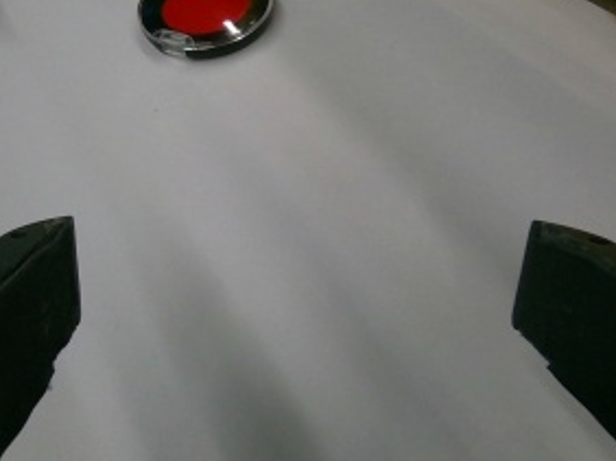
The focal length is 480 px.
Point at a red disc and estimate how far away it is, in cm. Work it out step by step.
Position in the image: (208, 3)
Endpoints: (162, 6), (247, 6)
Size in the image = 247 − 162 = 85 px
True size ≈ 4.0 cm
Distance = focal length × true size ÷ size in the image = 480 × 4.0 ÷ 85 = 22.6 cm
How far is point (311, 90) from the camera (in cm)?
18.9
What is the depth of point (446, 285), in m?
0.141
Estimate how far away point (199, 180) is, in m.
0.171
